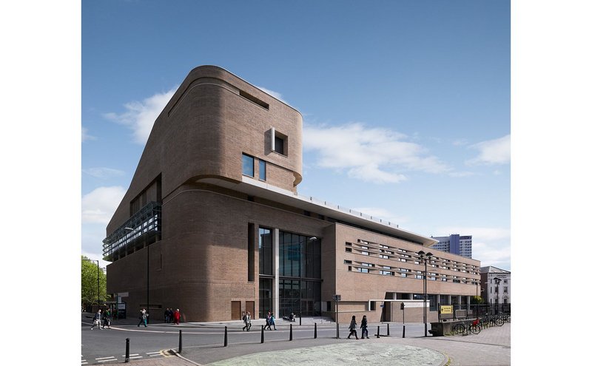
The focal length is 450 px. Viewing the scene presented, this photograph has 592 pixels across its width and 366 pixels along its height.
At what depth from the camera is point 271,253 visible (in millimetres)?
50719

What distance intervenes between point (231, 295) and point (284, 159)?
16.8m

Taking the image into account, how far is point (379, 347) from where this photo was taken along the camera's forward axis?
21812 millimetres

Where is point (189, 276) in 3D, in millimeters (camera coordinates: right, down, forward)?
(-10198, 8893, 42531)

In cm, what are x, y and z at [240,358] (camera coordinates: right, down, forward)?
(-219, 689, 1752)

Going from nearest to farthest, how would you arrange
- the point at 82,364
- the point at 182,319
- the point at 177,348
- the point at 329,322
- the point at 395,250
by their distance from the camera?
the point at 82,364
the point at 177,348
the point at 182,319
the point at 329,322
the point at 395,250

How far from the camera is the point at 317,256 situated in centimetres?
5756

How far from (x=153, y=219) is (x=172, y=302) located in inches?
474

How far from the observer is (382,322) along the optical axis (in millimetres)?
57281

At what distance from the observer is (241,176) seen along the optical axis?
1756 inches

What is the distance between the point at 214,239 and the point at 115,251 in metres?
38.7

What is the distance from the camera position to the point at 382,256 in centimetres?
6481

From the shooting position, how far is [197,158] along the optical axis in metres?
42.7

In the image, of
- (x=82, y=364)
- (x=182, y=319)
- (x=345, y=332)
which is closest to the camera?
(x=82, y=364)

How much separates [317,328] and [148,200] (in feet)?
105

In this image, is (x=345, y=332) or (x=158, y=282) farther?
(x=158, y=282)

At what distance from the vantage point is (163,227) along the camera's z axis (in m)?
50.6

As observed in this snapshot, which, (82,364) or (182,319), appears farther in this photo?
(182,319)

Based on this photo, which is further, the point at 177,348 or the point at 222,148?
the point at 222,148

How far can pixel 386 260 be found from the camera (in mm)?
65250

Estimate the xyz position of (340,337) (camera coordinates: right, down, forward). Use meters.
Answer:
(2.99, 10.33, 29.78)

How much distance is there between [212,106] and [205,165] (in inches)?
237

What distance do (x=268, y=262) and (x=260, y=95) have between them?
18.8 metres
